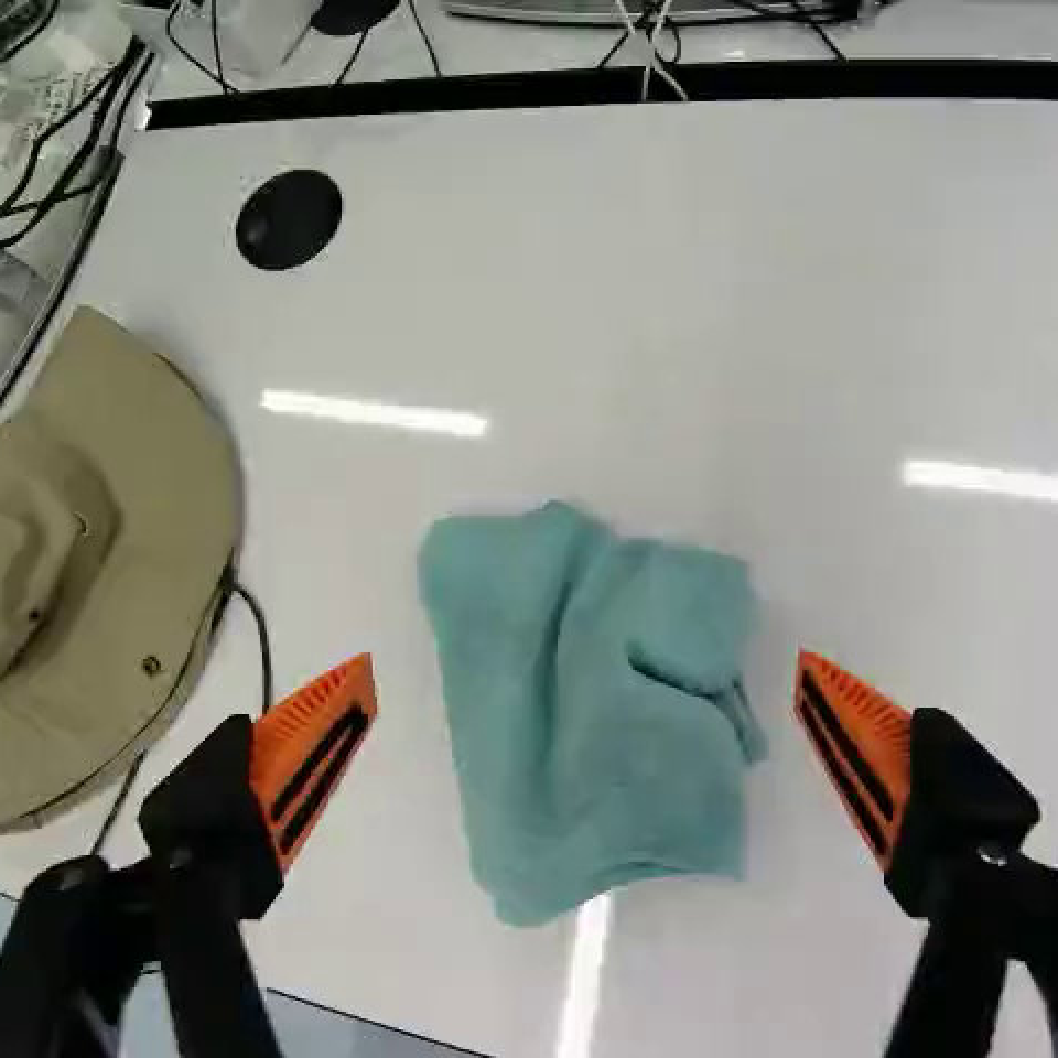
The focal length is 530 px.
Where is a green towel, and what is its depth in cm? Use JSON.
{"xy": [605, 728], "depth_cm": 23.6}
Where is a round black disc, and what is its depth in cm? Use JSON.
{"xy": [289, 219], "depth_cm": 40.3}
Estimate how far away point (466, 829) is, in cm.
26.4
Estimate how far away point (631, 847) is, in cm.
24.4
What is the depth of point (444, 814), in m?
0.295
